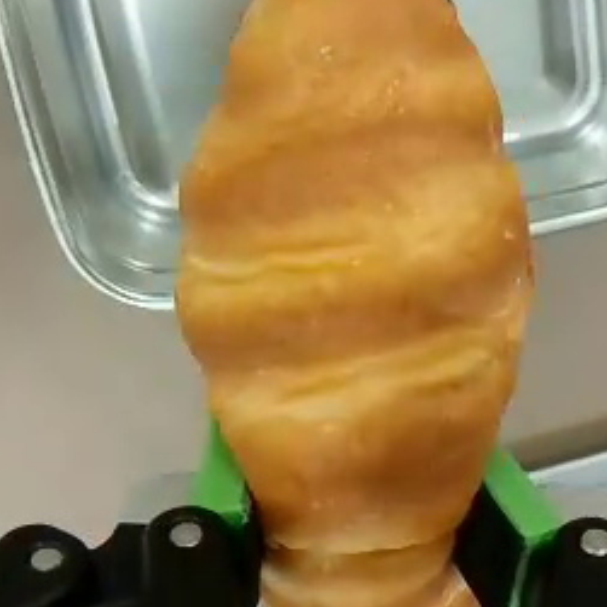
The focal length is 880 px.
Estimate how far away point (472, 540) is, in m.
0.121
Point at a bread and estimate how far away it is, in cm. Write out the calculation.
Pixel: (354, 293)
Edge pixels: (176, 297), (524, 314)
Size in the image = √((524 − 176)² + (314 − 297)²) = 348 px
True size ≈ 4.7 cm
Distance = focal length × true size ÷ size in the image = 880 × 4.7 ÷ 348 = 11.9 cm
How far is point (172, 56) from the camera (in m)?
0.272
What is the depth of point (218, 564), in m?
0.097
